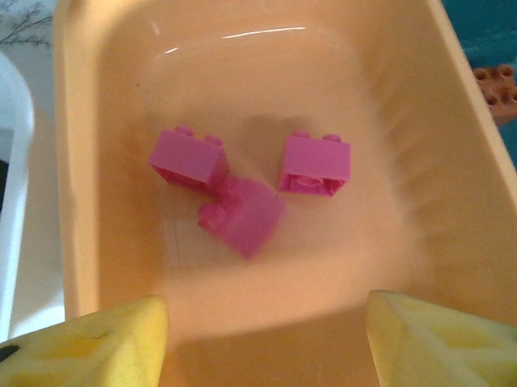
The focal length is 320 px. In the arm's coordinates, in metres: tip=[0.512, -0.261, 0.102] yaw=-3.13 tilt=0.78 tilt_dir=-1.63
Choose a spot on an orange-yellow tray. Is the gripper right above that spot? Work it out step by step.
Orange-yellow tray: at (452, 121)
Spot straight below the gripper: (257, 304)
Error right in the picture ≈ 0.081 m
Error up in the picture ≈ 0.074 m
Picture right, in the arm's axes = (cos(yaw), sin(yaw)) = (cos(-3.13), sin(-3.13)) = (-1.000, -0.012)
Picture up, in the arm's axes = (-sin(yaw), cos(yaw)) = (0.012, -1.000)
Move = error right × picture right + error up × picture up = 0.081 × (-1.000, -0.012) + 0.074 × (0.012, -1.000) = (-0.080, -0.075) m
Goal = tip + move = (0.512, -0.261) + (-0.080, -0.075) = (0.432, -0.336) m
Length of the move = √((-0.080)² + (-0.075)²) = 0.110 m
Lined up (within 0.02 m)? 0.110 ≥ 0.02, so no
